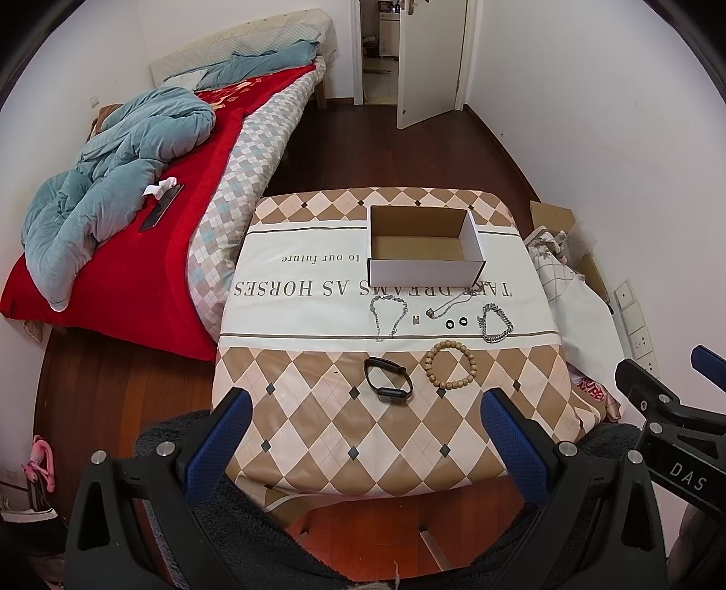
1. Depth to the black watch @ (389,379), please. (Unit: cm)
37.8
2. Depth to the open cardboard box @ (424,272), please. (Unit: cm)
41.6
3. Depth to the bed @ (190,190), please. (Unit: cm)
53.8
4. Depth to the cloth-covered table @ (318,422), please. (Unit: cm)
34.9
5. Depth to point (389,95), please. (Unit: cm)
205.0
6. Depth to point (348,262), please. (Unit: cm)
48.1
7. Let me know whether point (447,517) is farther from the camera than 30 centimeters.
yes
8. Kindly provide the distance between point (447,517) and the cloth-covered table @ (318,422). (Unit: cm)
59.4
